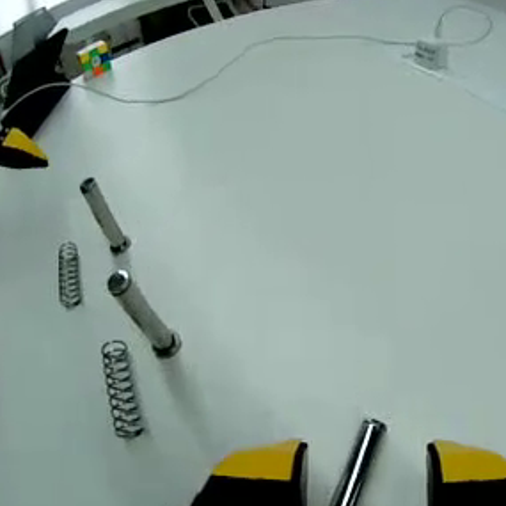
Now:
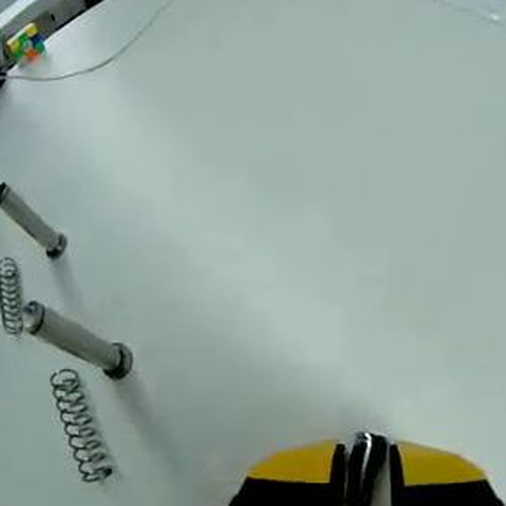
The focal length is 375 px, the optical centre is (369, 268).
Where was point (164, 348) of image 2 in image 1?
[211, 341]
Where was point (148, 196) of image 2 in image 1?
[210, 222]
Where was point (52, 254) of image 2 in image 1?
[115, 250]
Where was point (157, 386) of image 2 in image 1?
[199, 369]
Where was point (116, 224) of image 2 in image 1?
[179, 239]
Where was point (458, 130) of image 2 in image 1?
[471, 207]
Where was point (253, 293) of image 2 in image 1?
[293, 310]
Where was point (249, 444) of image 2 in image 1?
[272, 423]
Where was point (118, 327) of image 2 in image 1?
[171, 319]
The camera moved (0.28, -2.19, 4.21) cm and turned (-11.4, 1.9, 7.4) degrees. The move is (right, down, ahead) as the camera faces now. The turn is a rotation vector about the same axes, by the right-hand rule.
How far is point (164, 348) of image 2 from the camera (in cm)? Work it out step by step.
Same point in image 1: (211, 341)
Lens distortion: too large to triangulate
Estimated depth ≈ 14.0 cm
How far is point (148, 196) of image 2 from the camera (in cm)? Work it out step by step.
Same point in image 1: (210, 222)
Lens distortion: too large to triangulate
Estimated depth ≈ 18.0 cm
